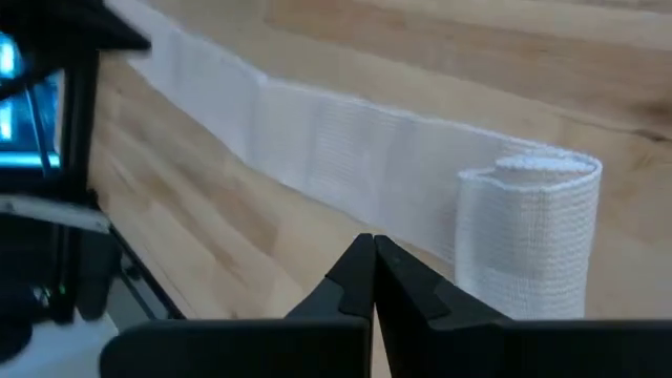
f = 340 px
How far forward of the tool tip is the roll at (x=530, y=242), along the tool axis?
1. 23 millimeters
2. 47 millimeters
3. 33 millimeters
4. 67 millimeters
2

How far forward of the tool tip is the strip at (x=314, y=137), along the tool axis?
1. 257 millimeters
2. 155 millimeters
2

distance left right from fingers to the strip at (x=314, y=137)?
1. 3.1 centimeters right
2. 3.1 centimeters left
2

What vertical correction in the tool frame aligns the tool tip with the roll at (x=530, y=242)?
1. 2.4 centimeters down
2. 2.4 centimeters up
1

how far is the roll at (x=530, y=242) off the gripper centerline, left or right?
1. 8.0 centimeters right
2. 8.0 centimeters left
1

